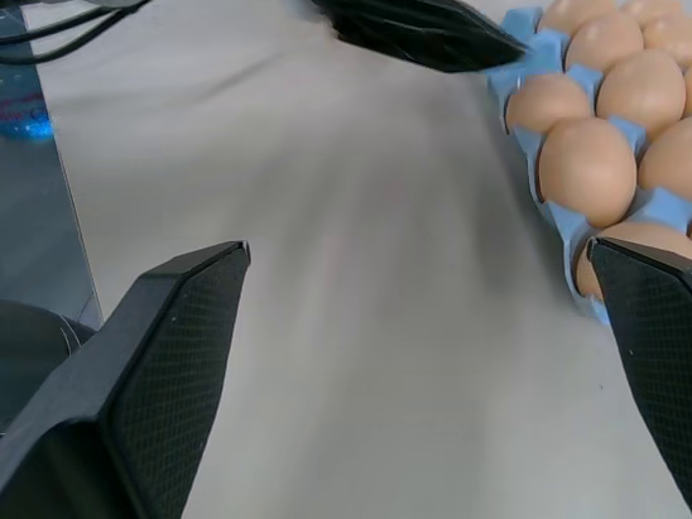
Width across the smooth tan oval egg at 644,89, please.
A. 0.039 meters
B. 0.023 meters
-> A
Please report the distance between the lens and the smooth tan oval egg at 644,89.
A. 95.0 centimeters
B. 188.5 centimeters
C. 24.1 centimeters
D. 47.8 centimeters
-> C
